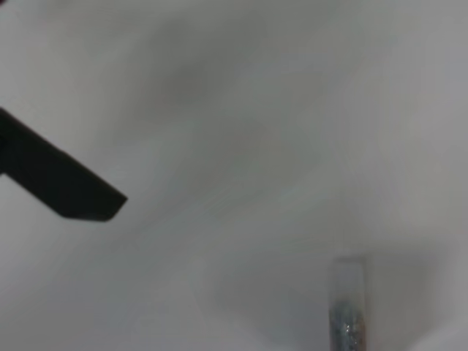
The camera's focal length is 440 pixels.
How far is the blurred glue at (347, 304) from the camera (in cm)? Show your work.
Real span: about 1.6 cm
Endpoints: (329, 304), (364, 304)
Span in the image = 364 - 329 = 35 px
Depth = focal length * real span / span in the image = 440 * 1.6 / 35 = 20.1 cm
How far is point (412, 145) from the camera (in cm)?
20.2
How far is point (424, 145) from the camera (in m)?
0.201
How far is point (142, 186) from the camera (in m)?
0.226
